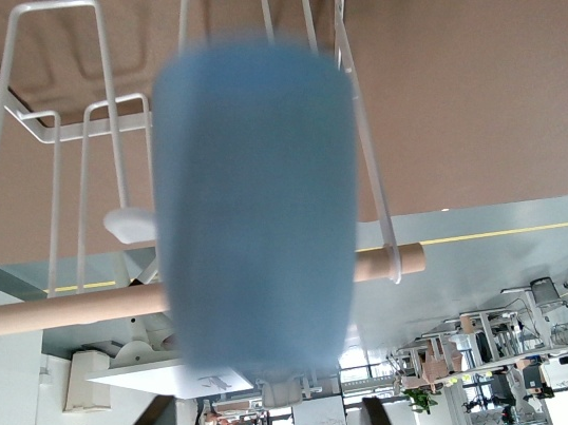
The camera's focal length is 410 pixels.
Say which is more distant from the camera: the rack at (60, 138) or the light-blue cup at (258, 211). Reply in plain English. As for the rack at (60, 138) and the light-blue cup at (258, 211), the farther away is the rack.
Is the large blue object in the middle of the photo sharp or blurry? The large blue object is blurry.
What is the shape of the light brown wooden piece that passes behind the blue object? A long, round rod
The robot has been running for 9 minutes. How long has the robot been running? The robot has been running for 9 minutes.
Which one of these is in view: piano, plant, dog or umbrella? Plant
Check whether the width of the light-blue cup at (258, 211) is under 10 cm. Yes.
